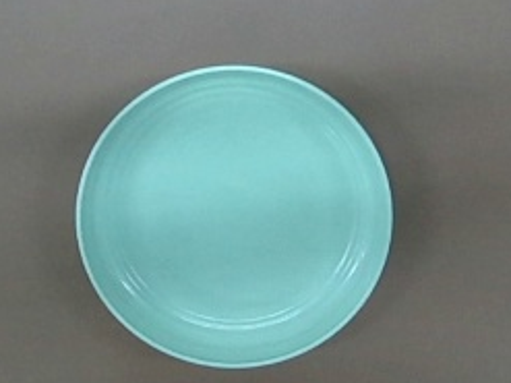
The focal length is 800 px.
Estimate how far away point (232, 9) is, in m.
0.50
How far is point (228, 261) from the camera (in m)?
0.53
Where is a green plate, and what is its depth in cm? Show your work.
Position in the image: (236, 216)
Opposite edges: (77, 217), (392, 217)
Size in the image = 392 − 77 = 315 px
Actual size ≈ 19.7 cm
Depth = focal length × actual size ÷ size in the image = 800 × 19.7 ÷ 315 = 50.0 cm
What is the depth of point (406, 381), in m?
0.56
